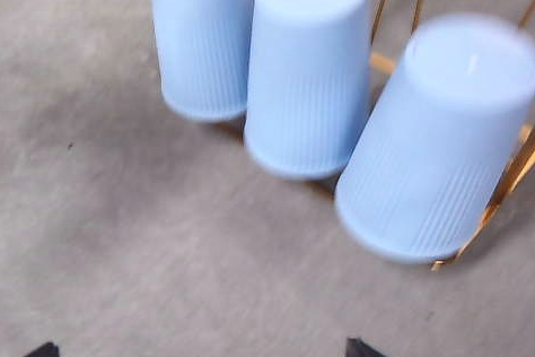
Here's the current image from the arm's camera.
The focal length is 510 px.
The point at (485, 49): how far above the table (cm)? Its height is 15 cm.
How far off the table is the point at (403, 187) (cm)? Its height is 10 cm.
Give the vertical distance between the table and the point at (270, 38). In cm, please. Its height is 13 cm.
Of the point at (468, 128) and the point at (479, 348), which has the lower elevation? The point at (479, 348) is lower.
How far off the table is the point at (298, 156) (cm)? It's 7 cm up.
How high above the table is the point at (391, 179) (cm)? It's 10 cm up.
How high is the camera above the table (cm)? It's 32 cm up.
